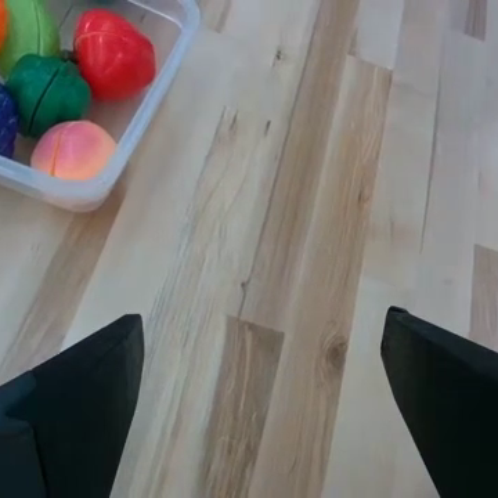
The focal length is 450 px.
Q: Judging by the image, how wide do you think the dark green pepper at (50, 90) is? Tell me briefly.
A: Just about 4.4 cm.
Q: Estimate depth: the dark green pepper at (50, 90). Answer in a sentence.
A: It's 26.8 cm away.
